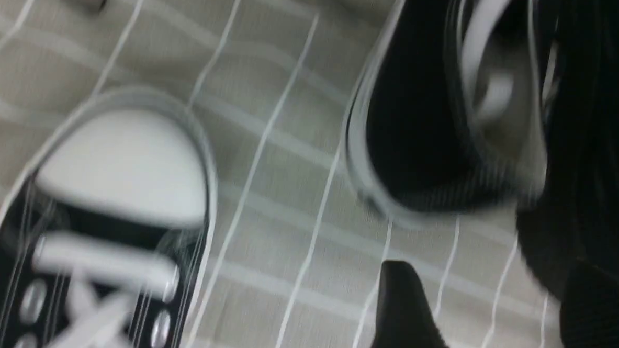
Of the two, the point at (78, 5) and the point at (458, 58), which one is farther back?
Given the point at (78, 5) and the point at (458, 58), the farther one from the lens is the point at (78, 5).
For this photo, is the point at (314, 300) or the point at (423, 104) closer to the camera?
From the camera's viewpoint, the closer of the point at (314, 300) and the point at (423, 104) is the point at (423, 104).
how much further is the point at (446, 265) than the point at (440, 110) from the cam
Behind the point at (440, 110), at a greater camera distance, sits the point at (446, 265), by 15.3 cm.
Estimate how far from the lens the point at (26, 3) is.
The camera sees the point at (26, 3) at a depth of 23.9 cm.
How far does the point at (458, 58) sit from the point at (26, 3)?
The direct distance between the point at (26, 3) and the point at (458, 58) works out to 21.3 cm.
How far from the point at (423, 104) is the point at (440, 110)?
The distance from the point at (440, 110) to the point at (423, 104) is 0.7 cm.
